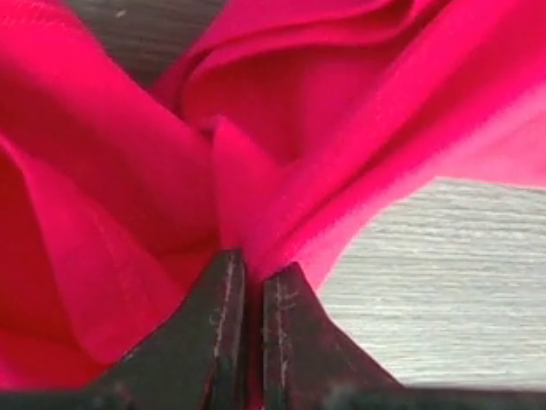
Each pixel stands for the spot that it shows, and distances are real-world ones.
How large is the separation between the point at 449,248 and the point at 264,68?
0.446 ft

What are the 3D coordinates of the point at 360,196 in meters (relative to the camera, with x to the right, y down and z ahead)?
(0.018, -0.002, 0.160)

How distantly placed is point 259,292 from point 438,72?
0.083m

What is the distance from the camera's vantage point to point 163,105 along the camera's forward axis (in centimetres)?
21.8

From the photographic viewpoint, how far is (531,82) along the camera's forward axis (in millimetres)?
171

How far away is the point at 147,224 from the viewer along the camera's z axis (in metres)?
0.206

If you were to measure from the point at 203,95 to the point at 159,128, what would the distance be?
2.2cm

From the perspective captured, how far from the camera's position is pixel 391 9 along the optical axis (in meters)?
0.196

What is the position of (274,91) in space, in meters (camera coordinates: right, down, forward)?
(0.001, -0.032, 0.213)

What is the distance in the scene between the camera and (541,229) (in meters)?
0.325

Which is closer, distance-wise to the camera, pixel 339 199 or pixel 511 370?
pixel 339 199

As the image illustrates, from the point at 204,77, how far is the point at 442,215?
12.9 centimetres

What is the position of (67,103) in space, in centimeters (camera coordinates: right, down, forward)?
(-5.3, -2.6, 19.3)

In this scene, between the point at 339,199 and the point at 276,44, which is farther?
the point at 276,44

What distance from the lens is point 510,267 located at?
1.085 ft

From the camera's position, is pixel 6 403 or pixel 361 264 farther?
pixel 361 264

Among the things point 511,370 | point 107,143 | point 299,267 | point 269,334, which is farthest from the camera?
point 511,370

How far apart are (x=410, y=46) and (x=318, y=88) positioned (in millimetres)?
35

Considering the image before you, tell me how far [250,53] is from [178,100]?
2.7cm

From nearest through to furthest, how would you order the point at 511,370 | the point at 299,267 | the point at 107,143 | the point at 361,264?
the point at 299,267 → the point at 107,143 → the point at 361,264 → the point at 511,370

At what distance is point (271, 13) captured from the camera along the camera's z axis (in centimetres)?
20.3

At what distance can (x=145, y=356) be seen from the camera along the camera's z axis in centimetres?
9.0

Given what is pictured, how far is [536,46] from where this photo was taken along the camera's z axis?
0.177m
